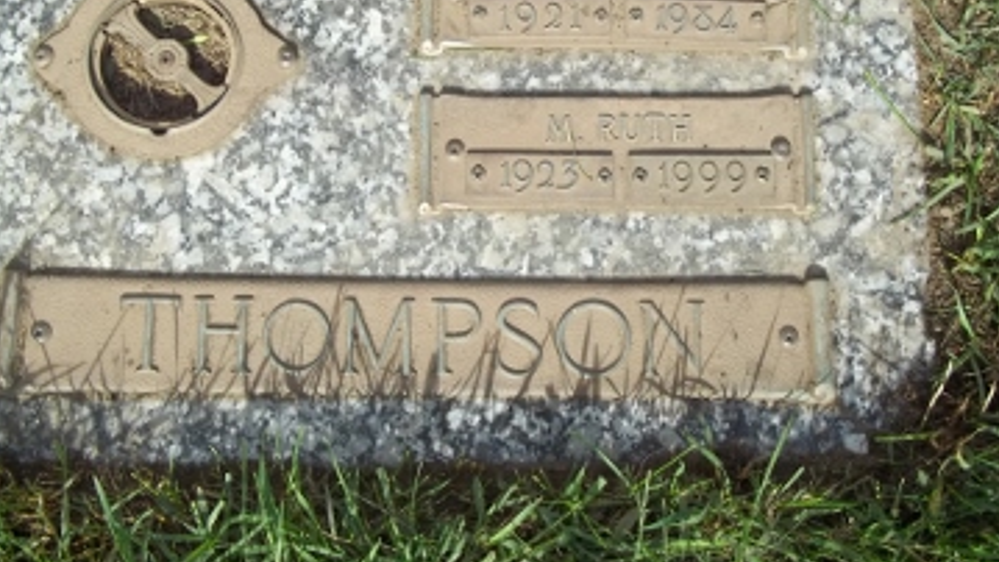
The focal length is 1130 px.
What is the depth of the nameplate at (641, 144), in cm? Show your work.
Edge pixels: (422, 153), (812, 151)
Real size ≈ 26.8 cm
Size in pixels = √((812 − 422)² + (153 − 151)²) = 390 px
Depth = focal length × real size / size in pixels = 1130 × 26.8 / 390 = 77.7 cm
